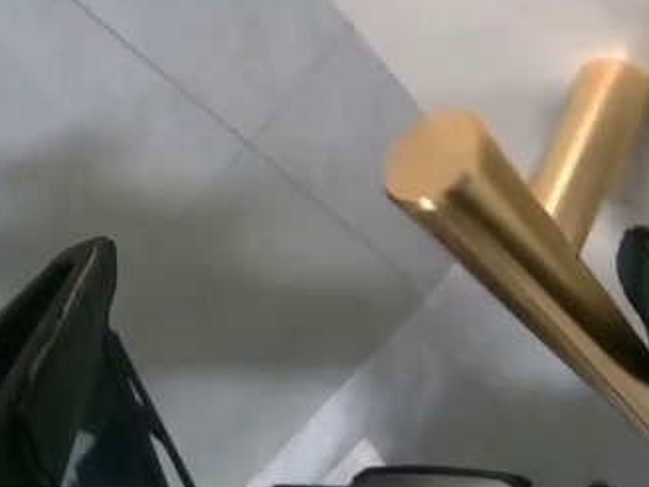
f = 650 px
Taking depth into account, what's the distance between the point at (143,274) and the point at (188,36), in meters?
0.266 meters

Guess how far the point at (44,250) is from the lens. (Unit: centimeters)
63.9 centimeters

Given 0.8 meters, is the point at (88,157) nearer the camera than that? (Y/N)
Y

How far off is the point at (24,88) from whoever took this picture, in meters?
0.539 meters

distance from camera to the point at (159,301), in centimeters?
73.6 centimeters

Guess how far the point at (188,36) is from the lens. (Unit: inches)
22.3 inches

